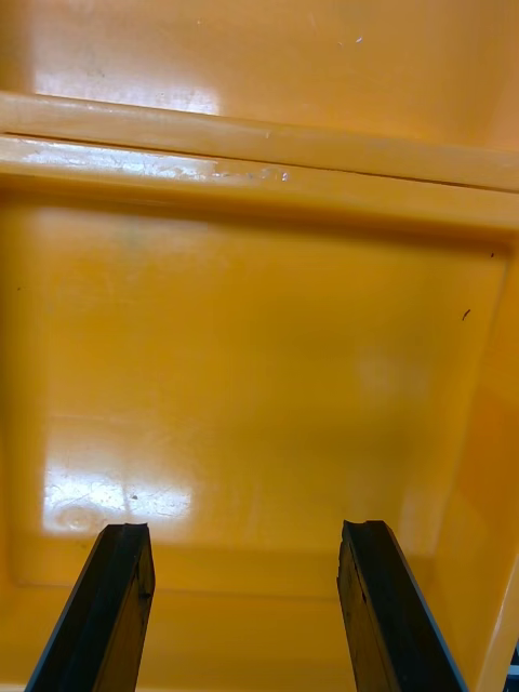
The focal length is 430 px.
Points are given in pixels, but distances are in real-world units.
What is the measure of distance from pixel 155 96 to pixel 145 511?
25.5 centimetres

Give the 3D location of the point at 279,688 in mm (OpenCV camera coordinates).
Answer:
(19, 220, 261)

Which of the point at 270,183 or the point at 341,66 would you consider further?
the point at 341,66

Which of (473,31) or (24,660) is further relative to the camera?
(24,660)

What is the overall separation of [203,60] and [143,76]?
33mm

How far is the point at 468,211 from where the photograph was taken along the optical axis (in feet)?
0.596

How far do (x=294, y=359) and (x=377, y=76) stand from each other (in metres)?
0.164

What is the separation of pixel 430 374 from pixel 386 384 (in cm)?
2.9

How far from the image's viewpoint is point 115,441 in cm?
27.3

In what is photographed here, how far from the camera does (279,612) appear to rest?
0.300 metres

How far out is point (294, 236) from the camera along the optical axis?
244 millimetres

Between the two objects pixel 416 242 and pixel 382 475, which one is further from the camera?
pixel 382 475

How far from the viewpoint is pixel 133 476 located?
279mm

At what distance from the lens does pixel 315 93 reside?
22.7 cm

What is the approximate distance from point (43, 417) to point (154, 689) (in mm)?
177

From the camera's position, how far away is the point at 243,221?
241mm

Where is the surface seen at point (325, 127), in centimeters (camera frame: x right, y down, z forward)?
(4.2, -11.4, 23.1)

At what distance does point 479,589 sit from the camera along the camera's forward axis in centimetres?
25.4

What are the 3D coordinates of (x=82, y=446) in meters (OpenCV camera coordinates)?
(-0.107, 0.071, 0.273)

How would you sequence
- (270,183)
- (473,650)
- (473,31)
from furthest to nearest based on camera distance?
(473,650) → (473,31) → (270,183)

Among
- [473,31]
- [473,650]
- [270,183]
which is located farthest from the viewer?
[473,650]

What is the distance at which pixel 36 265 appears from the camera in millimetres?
243

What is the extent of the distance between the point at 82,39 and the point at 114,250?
108mm
